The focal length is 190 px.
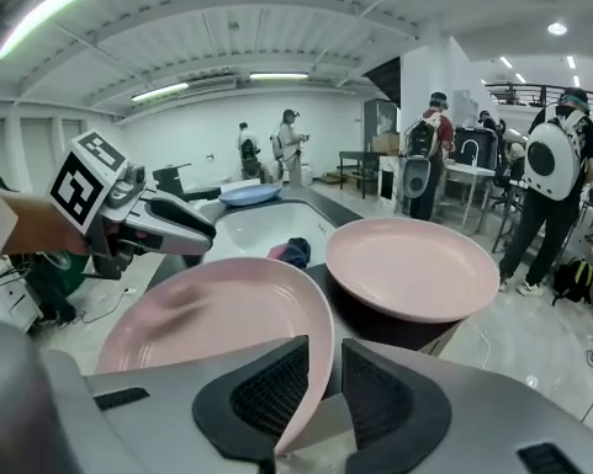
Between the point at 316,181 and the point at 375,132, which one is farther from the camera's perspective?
the point at 316,181

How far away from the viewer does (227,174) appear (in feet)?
15.241

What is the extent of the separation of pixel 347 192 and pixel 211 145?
3.495m

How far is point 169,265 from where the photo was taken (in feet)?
1.148

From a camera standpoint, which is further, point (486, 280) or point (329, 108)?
point (329, 108)

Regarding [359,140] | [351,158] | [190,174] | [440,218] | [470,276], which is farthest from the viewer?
[359,140]

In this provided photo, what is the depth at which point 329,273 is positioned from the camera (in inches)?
10.40

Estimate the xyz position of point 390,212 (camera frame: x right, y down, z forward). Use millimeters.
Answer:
(1360, -376, 2495)

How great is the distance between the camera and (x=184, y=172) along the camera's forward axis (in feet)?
14.377

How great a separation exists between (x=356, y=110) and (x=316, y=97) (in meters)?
1.262

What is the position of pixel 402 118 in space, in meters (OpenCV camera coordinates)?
(1.730, -2.067, 2.568)

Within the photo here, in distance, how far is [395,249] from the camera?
0.941ft

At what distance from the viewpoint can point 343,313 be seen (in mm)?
201

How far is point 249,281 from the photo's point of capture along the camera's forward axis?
0.801ft

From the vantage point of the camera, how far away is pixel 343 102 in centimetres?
449.0

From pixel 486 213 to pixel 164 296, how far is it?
2774mm

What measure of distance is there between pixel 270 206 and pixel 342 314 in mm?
529

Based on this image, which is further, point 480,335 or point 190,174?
point 190,174

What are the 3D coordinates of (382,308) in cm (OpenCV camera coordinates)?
(8.1, 6.9, 15.7)

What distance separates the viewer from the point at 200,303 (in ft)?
0.735

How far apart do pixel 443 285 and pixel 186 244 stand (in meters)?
0.326

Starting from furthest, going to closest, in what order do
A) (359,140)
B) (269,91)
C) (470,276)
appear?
1. (359,140)
2. (269,91)
3. (470,276)

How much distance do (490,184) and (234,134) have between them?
16.778 ft
